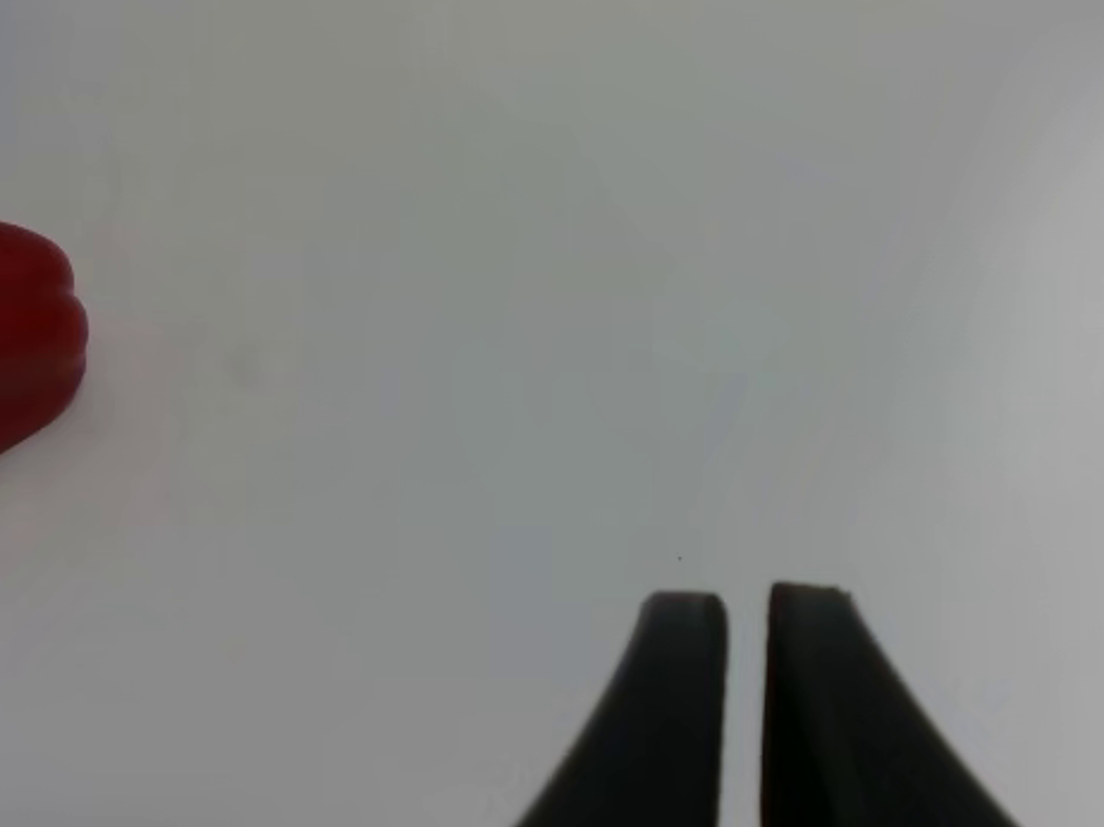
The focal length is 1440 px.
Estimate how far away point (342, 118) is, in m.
0.557
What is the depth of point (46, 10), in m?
0.590
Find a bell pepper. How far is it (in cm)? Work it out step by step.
Position in the image: (13, 316)
Edge pixels: (14, 228), (14, 443)
Span in pixels = 443 - 228 = 215 px
Physical span ≈ 6.6 cm
Depth = focal length × physical span / span in pixels = 1440 × 6.6 / 215 = 44.2 cm
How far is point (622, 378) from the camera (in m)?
0.480
